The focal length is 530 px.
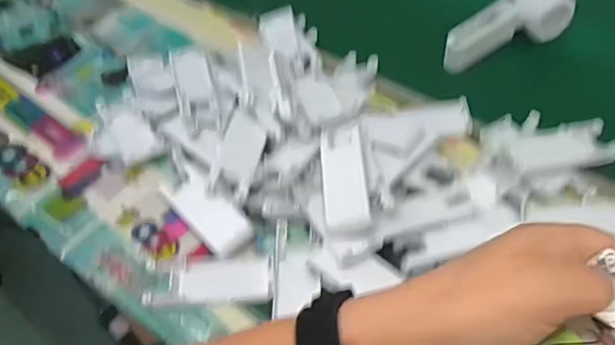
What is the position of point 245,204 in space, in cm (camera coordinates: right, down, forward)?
(-5.6, 2.9, 48.1)

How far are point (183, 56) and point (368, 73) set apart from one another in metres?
0.205

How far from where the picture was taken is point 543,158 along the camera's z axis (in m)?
0.486

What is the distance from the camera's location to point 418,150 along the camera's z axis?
0.487 meters

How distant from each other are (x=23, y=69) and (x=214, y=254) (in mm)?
362

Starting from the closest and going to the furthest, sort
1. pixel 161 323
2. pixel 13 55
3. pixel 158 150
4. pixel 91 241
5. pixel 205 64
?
pixel 161 323 < pixel 91 241 < pixel 158 150 < pixel 205 64 < pixel 13 55

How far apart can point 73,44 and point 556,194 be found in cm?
56.8

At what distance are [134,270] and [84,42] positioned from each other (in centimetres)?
34.2

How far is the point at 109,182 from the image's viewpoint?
518 mm

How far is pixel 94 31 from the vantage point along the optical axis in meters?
0.666

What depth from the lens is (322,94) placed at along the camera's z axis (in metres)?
0.539

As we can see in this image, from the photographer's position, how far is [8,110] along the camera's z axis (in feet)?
1.905

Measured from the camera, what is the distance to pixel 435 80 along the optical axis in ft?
2.748

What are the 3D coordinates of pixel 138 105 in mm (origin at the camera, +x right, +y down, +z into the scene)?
(-179, -71, 563)

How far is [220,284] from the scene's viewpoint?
1.442ft

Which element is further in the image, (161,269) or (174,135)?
(174,135)

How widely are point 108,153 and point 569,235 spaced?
43.6 centimetres

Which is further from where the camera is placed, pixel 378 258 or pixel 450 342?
pixel 378 258

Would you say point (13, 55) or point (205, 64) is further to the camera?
point (13, 55)

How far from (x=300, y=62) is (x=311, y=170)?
0.139m

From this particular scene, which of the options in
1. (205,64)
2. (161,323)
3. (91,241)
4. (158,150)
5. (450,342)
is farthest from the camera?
(205,64)

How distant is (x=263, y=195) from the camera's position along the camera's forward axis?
0.486 metres

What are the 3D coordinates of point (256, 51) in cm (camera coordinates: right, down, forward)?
(-5.3, -12.6, 55.0)
